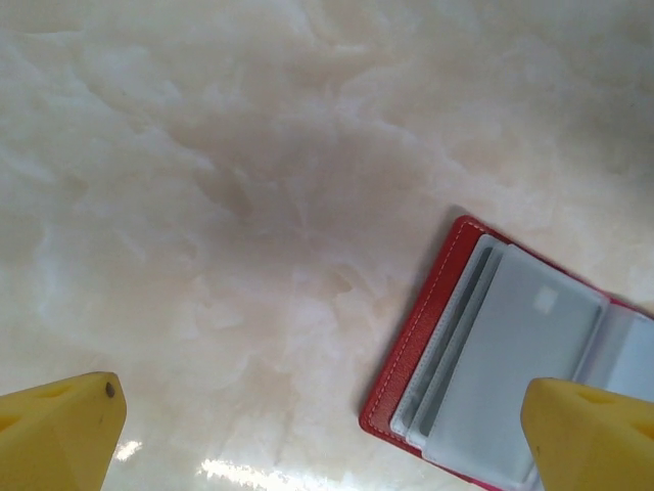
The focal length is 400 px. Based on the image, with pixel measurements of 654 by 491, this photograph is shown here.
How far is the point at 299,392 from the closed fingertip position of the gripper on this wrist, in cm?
8.6

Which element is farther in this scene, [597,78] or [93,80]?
[597,78]

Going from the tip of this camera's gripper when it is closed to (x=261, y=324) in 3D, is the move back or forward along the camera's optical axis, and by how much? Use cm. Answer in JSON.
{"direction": "forward", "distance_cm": 8.1}

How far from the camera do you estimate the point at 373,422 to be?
6.90 inches

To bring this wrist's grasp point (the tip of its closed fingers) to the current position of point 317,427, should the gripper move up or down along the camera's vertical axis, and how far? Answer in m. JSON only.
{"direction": "down", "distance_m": 0.043}

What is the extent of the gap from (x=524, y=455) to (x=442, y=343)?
63 millimetres

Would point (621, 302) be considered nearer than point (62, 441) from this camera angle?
No

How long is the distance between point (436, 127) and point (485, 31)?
54 mm

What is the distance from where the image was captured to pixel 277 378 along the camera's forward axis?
174mm

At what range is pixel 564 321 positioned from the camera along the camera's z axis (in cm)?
18.6

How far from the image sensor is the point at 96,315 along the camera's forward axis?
0.555ft

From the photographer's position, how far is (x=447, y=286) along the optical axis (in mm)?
181

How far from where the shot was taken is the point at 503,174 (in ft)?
0.615

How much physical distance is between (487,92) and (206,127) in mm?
131

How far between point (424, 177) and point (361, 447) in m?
0.124

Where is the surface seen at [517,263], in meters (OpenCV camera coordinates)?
(0.091, 0.007, 0.185)

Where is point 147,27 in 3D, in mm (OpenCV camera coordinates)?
(-77, -98, 177)

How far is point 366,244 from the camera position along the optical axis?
0.181m

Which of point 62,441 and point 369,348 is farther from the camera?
point 369,348

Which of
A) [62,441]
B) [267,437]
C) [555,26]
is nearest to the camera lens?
[62,441]

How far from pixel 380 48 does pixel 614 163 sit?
12.6 cm

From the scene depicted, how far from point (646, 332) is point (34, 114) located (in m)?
0.293

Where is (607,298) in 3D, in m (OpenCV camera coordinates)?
(0.136, 0.023, 0.188)

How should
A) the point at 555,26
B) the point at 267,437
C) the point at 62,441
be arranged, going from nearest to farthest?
1. the point at 62,441
2. the point at 267,437
3. the point at 555,26

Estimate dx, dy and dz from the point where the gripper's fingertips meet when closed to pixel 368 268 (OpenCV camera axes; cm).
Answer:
(2.1, -2.6, 8.6)

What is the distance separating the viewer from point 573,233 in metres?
0.189

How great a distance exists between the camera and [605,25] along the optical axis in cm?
19.5
